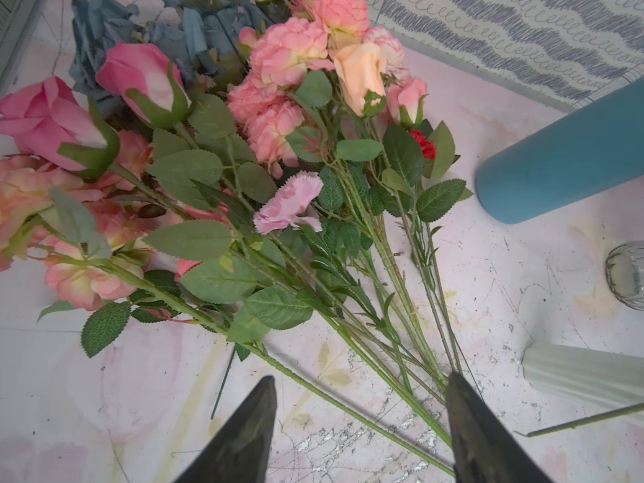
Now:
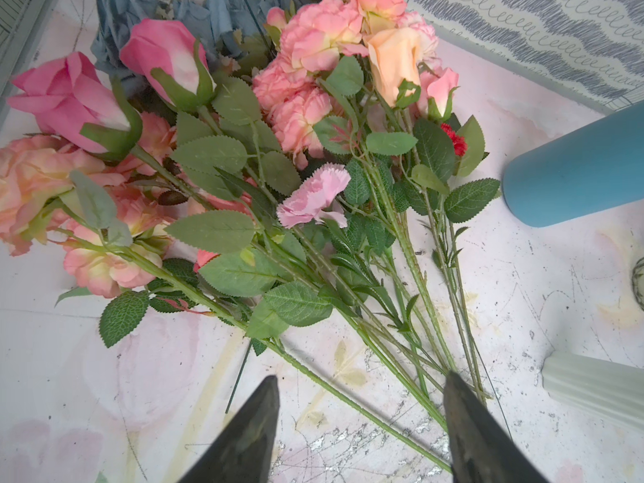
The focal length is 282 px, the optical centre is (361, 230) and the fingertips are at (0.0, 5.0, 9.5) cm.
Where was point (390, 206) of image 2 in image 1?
[365, 209]
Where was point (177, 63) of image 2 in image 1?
[151, 83]
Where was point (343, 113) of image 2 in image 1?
[314, 124]
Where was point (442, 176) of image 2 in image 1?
[413, 179]
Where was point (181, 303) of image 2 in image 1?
[163, 313]
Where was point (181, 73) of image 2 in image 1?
[156, 93]
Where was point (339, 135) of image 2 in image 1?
[311, 144]
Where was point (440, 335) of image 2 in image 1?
[419, 332]
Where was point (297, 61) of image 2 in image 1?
[267, 77]
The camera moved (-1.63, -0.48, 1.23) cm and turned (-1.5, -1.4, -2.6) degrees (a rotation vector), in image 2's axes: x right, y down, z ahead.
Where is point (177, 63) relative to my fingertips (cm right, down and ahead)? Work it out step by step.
Match in image 1: (151, 83)
Lens distortion: small
Corrected for the turn = (151, 83) rotated by (1.5, 1.4, 2.6) degrees = (166, 67)
Disparity in x = 166 - 177 = -11 px
Pixels from centre = 166 - 361 = -195 px
Depth = (focal length × move right - pixels from centre × move ahead) / disparity = (282 × (-1.63) - (-195) × 1.23) / (-11) = (-459.66 - (-239.85)) / (-11) = -219.81 / (-11) = 20.0 cm
Right of the camera ≈ -13.1 cm
Down from the camera ≈ -11.2 cm
From the fingertips = (right, down, depth) - fingertips = (-13.1, -11.2, 20.0) - (0.0, 5.0, 9.5) = (-13.1, -16.2, 10.5) cm
Between the fingers? no
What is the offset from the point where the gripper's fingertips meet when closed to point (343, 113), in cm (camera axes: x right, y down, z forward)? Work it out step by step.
Match in image 1: (314, 124)
Lens distortion: small
Corrected for the turn = (314, 124) rotated by (1.5, 1.4, 2.6) degrees = (326, 114)
Disparity in x = 326 - 343 = -17 px
Pixels from centre = 326 - 361 = -35 px
Depth = (focal length × move right - pixels from centre × move ahead) / disparity = (282 × (-1.63) - (-35) × 1.23) / (-17) = (-459.66 - (-43.05)) / (-17) = -416.61 / (-17) = 24.5 cm
Right of the camera ≈ -1.6 cm
Down from the camera ≈ -9.5 cm
From the fingertips = (right, down, depth) - fingertips = (-1.6, -9.5, 24.5) - (0.0, 5.0, 9.5) = (-1.6, -14.5, 15.0) cm
Between the fingers? no
